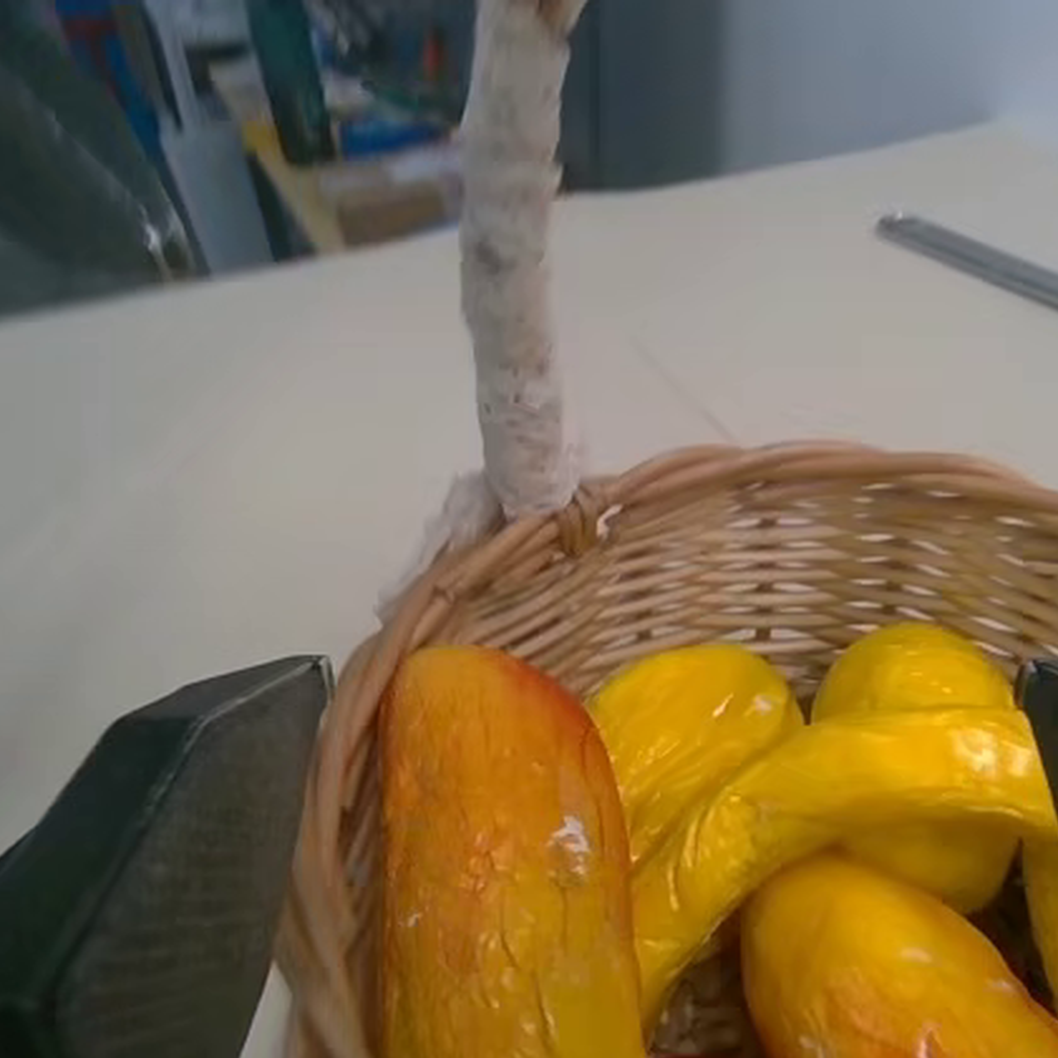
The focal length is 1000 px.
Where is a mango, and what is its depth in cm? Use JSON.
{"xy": [683, 716], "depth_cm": 21.4}
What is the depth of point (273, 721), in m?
0.087
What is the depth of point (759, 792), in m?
0.187
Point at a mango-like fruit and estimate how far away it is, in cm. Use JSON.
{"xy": [510, 1034], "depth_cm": 14.0}
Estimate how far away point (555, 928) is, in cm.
14.9
